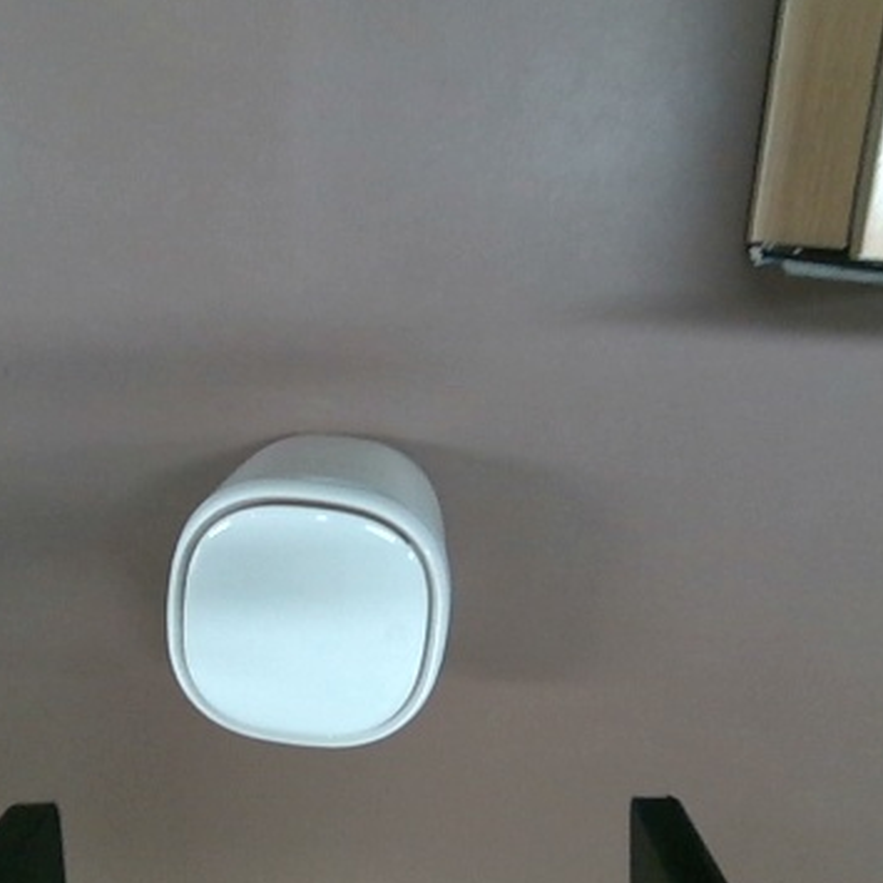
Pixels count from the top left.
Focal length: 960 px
What is the lateral distance, with direction, from the gripper tips to the lid @ 309,603? (in centimetres) Answer in a sentence. The sideways correction needed to align the end effector with the lid @ 309,603 is 4.2 centimetres to the left.
Ignoring left-right and up-down, how far ahead of the fingers along the gripper's pointing direction is the lid @ 309,603? (in centimetres) Answer in a sentence. The gripper's remaining advance to be level with the lid @ 309,603 is 29.2 centimetres.
